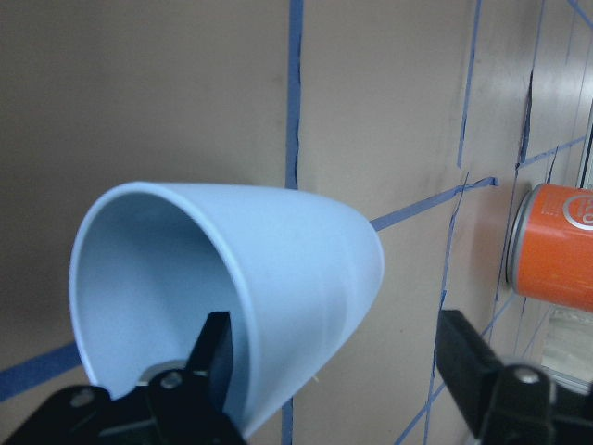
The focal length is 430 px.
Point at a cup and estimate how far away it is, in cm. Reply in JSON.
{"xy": [168, 255], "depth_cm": 15.9}
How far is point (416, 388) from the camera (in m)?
0.44
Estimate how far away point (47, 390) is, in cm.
14.1
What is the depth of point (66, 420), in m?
0.09
